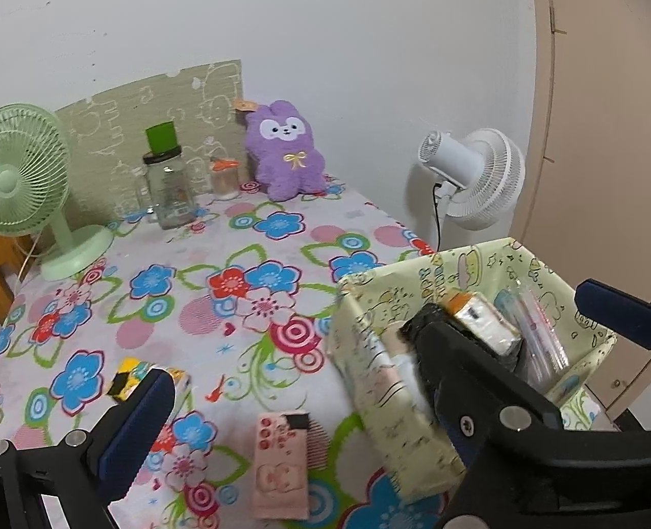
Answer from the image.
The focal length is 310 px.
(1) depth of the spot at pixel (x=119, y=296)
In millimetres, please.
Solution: 367 mm
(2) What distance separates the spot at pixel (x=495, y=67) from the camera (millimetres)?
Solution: 779 mm
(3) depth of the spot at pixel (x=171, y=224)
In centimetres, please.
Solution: 50.8 cm
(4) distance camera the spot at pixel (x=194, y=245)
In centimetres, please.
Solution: 46.2 cm
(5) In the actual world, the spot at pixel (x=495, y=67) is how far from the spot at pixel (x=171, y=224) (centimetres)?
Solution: 106.2 cm
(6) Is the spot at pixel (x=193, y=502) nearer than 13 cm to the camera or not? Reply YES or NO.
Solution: NO
